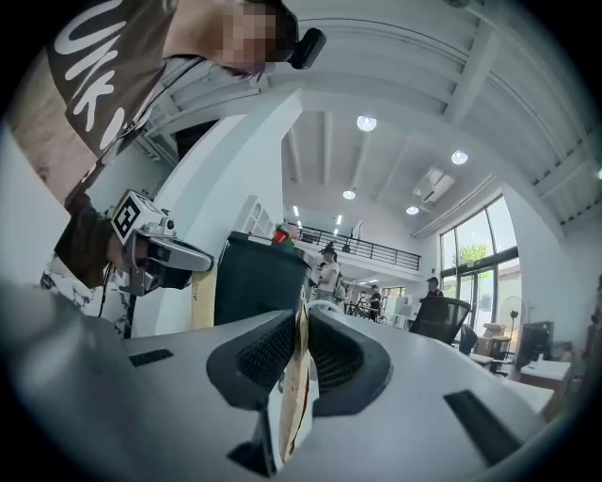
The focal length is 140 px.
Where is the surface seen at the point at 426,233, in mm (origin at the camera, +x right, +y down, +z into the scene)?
(6138, -282, 5676)

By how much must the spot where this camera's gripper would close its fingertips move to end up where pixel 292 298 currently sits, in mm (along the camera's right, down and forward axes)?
(-40, 230, 541)

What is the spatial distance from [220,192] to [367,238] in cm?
712.4

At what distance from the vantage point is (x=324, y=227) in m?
7.928

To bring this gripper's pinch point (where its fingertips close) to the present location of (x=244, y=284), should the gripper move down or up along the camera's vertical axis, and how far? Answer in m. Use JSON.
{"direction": "down", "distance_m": 0.172}

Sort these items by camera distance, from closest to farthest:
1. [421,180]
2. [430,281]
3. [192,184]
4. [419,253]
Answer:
1. [192,184]
2. [430,281]
3. [421,180]
4. [419,253]

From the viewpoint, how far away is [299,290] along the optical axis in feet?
2.218

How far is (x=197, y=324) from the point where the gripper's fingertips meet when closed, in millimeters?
206

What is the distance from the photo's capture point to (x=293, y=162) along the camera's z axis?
21.002ft

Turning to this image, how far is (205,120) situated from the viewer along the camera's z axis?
4.482ft

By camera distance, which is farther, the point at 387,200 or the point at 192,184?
the point at 387,200

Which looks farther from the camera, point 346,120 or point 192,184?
point 346,120

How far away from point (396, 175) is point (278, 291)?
21.693 ft

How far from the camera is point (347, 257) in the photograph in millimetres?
6488

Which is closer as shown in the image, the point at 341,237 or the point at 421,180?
the point at 421,180

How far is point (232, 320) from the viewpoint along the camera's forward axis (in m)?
0.608

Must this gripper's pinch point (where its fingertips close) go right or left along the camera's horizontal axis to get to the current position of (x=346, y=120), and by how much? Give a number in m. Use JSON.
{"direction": "right", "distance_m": 1.552}

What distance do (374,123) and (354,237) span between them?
207.83 inches

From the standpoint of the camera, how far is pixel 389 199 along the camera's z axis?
6245mm

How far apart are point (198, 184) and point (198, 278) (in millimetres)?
575

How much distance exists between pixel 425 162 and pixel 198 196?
643.2 centimetres

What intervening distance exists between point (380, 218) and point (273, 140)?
7403 mm

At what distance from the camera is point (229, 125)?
3.978ft

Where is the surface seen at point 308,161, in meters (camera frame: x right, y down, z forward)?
(0.339, -3.745, 6.291)

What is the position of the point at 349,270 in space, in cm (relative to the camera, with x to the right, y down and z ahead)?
(249.2, 162.6, 714.8)

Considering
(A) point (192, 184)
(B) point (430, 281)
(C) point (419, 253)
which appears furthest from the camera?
(C) point (419, 253)

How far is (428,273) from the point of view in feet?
16.415
